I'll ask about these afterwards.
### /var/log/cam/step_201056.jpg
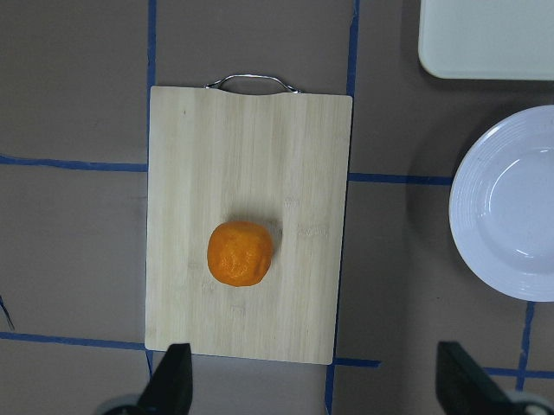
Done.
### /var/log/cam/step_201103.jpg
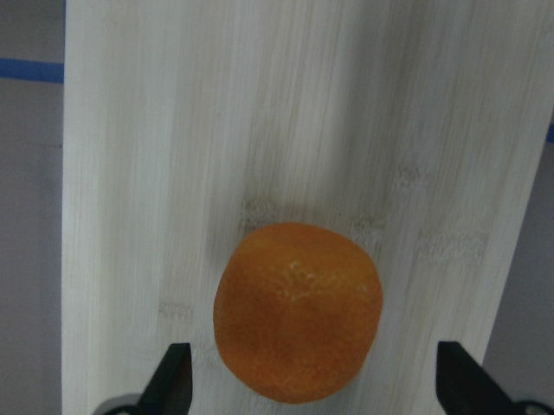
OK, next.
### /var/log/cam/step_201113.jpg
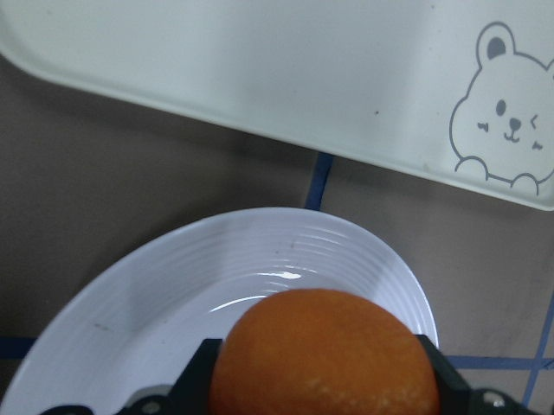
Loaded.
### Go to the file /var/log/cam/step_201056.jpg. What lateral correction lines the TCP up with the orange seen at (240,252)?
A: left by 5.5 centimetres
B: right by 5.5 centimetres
A: left by 5.5 centimetres

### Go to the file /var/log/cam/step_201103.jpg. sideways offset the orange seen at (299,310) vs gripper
left by 0.5 centimetres

